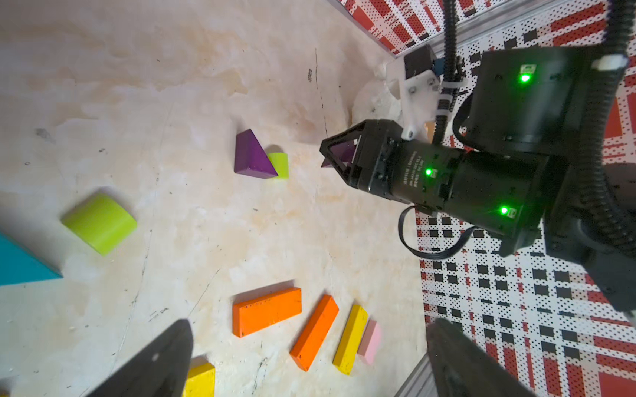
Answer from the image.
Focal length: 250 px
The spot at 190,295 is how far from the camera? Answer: 235 mm.
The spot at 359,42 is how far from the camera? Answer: 517 mm.
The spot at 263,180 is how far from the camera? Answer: 308 mm.
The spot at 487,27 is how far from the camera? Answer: 585 mm.
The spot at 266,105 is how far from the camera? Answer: 320 mm.
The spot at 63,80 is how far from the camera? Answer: 177 mm.
